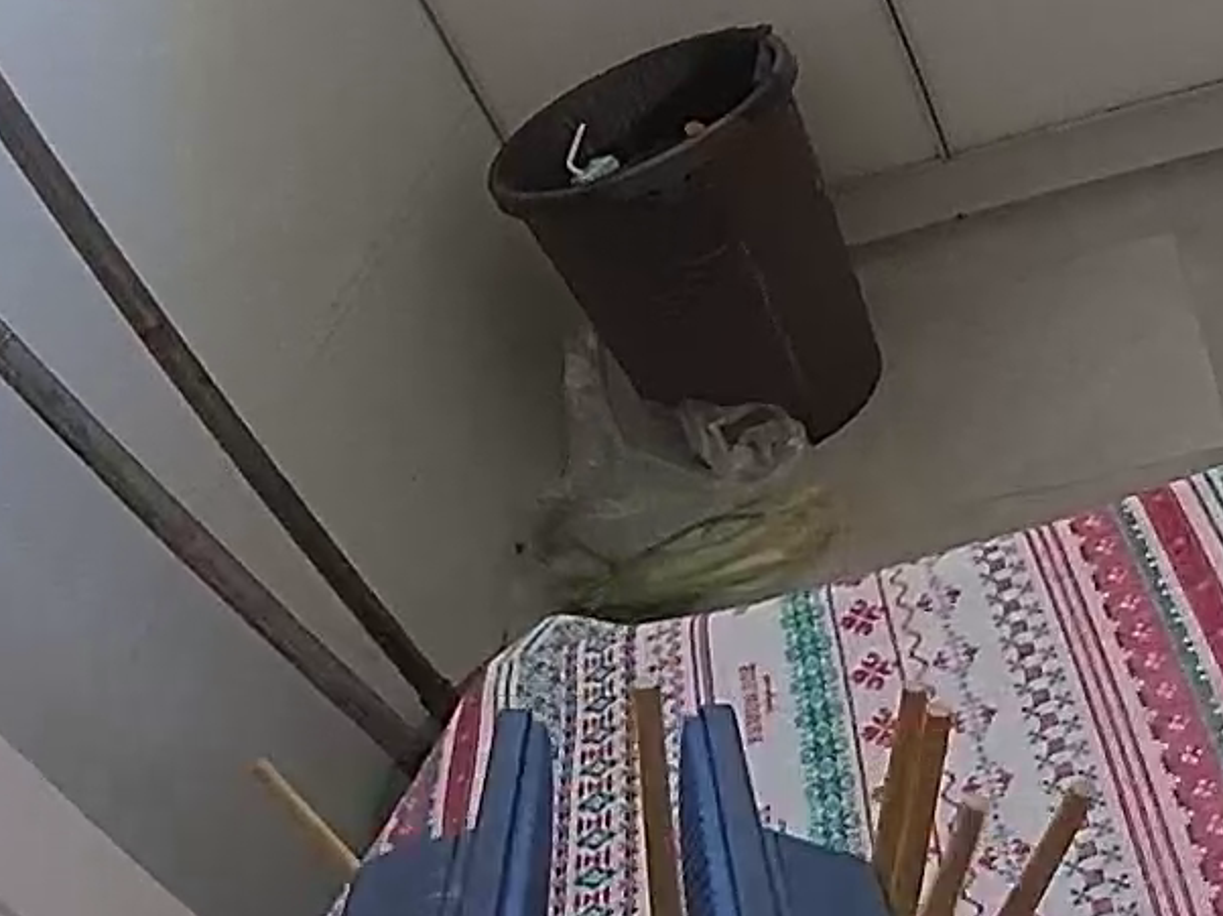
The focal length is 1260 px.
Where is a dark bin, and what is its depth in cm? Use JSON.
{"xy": [705, 254], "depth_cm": 91.2}
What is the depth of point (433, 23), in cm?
112.7
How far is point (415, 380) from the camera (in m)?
0.984
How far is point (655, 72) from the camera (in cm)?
106.2
